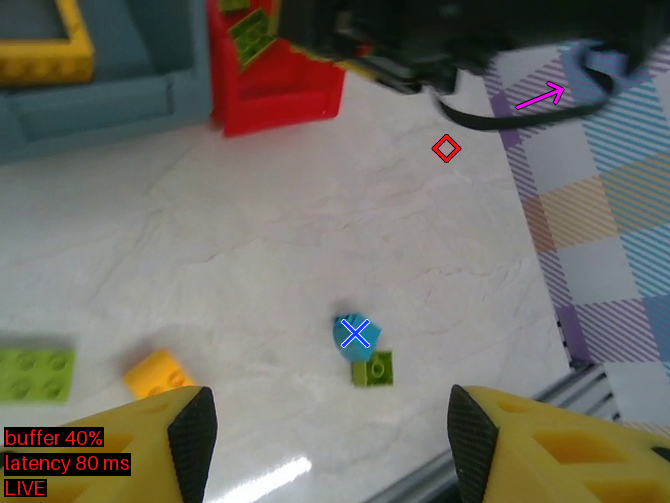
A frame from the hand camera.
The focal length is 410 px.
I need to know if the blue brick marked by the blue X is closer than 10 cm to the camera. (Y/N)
N

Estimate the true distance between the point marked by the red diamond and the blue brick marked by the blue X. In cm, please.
28.7 cm

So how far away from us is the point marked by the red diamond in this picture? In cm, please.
51.7 cm

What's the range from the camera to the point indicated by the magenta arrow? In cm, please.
57.6 cm

